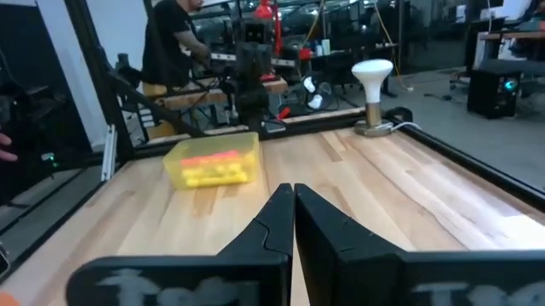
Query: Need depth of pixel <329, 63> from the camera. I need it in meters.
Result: ~4.292 meters
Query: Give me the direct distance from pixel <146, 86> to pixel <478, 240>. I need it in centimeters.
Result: ~199.8 centimeters
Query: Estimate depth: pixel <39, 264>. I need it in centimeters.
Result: ~39.3 centimeters
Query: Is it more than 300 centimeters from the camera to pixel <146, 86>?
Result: no
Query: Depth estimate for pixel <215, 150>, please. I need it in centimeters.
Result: ~65.0 centimeters
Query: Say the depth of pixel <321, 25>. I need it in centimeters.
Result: ~410.8 centimeters
